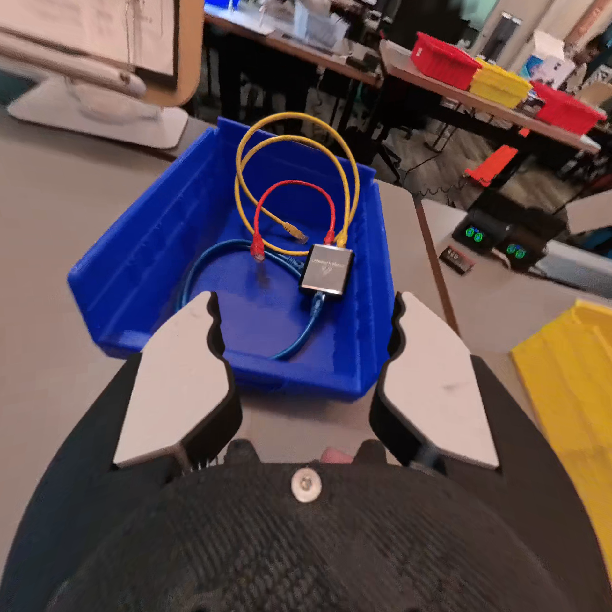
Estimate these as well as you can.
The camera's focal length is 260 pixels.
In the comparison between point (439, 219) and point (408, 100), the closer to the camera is point (439, 219).
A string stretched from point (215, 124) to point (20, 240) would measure 232cm.
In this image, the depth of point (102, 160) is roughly 37cm.
